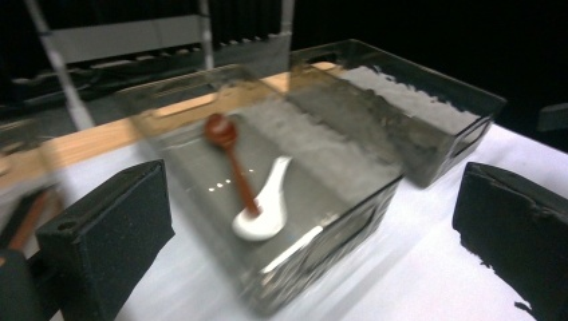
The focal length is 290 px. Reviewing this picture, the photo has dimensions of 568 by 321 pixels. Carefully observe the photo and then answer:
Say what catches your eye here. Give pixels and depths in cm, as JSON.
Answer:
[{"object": "brown spoon", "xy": [221, 131], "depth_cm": 35.7}]

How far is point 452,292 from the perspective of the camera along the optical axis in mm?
245

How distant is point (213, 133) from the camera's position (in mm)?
356

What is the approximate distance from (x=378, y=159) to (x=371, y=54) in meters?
0.296

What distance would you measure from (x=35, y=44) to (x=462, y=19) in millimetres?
1909

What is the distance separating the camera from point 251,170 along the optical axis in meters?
0.339

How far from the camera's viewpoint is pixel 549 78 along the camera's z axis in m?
0.542

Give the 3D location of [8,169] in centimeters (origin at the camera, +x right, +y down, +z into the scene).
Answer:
(-25.2, 0.7, 26.4)

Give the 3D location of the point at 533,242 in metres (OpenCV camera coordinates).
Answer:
(0.056, 0.018, 0.064)

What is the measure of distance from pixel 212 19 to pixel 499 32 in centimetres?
170.2

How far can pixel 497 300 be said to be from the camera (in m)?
0.243

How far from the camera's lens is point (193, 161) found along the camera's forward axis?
343 millimetres

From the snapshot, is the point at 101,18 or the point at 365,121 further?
the point at 101,18

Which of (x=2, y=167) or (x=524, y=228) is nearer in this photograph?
(x=524, y=228)

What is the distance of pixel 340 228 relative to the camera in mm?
206

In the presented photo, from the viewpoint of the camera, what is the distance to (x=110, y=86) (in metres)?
1.627

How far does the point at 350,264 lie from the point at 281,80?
39.0cm

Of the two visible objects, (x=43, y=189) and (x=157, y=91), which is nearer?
(x=43, y=189)
